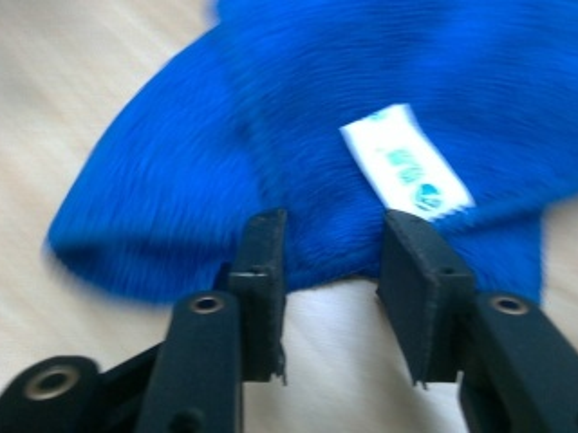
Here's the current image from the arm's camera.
- If the camera had to face the tag seen at (x=418, y=184) squarely, which way would it rotate, left or right? Format: JSON
- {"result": "right"}
- Would the centre of the photo get closer to the tag seen at (x=418, y=184) if the tag seen at (x=418, y=184) were nudged slightly leftward? Format: JSON
- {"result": "yes"}
